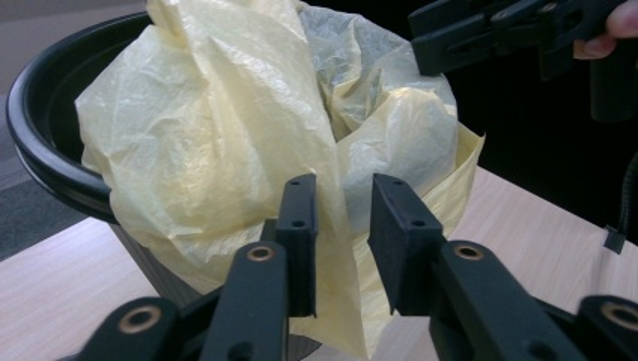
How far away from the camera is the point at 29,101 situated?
173 millimetres

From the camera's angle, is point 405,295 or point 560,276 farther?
point 560,276

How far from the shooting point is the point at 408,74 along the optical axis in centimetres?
19.7

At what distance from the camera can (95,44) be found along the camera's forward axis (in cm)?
22.0

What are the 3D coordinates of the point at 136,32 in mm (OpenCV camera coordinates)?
(-135, -110, 239)

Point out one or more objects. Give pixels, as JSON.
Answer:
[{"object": "bag", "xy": [209, 136]}]

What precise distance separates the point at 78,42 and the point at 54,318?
11.66 inches

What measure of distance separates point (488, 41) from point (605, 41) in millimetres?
54

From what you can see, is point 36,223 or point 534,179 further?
point 36,223

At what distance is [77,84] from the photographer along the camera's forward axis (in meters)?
0.210

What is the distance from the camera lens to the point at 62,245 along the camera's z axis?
0.404 meters

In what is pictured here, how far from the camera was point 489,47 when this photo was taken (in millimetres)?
181

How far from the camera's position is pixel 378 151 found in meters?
0.137

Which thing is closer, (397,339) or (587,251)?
(397,339)

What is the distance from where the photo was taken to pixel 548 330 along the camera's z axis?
48 mm

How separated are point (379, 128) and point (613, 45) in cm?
13.6

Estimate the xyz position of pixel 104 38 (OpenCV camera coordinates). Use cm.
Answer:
(-14.8, -9.9, 22.4)

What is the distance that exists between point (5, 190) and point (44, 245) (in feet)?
4.075
